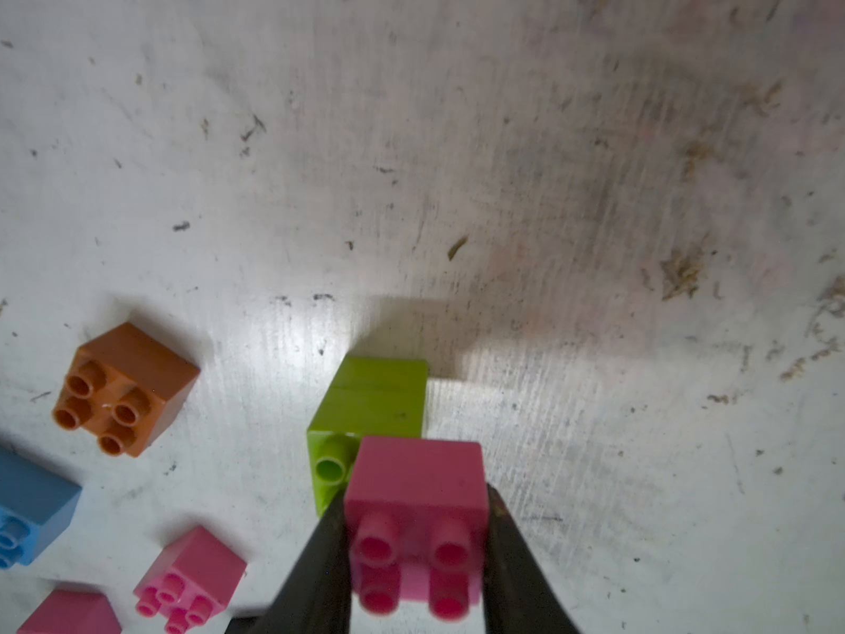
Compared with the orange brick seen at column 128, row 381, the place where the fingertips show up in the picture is lower.
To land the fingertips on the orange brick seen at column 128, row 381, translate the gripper 100 mm to the left, 13 mm up and 35 mm forward.
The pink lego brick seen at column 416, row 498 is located 21 mm from the end effector's fingertips.
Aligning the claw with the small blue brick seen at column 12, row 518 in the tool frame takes 169 mm to the left and 50 mm down.
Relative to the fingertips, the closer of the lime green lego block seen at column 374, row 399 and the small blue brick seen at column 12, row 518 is the lime green lego block.
